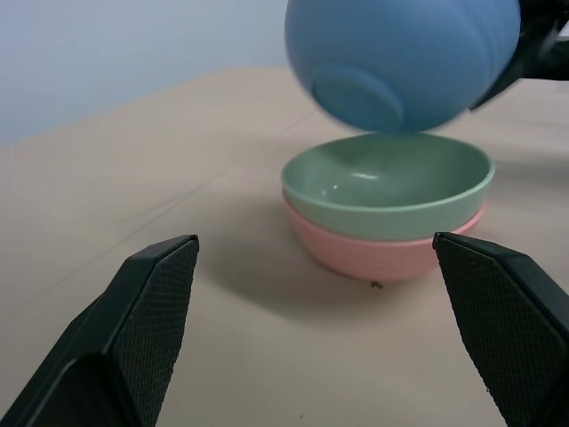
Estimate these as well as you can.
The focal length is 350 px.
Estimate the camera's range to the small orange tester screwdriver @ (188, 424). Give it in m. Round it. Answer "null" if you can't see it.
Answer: null
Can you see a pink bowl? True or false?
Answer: true
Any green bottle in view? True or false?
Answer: false
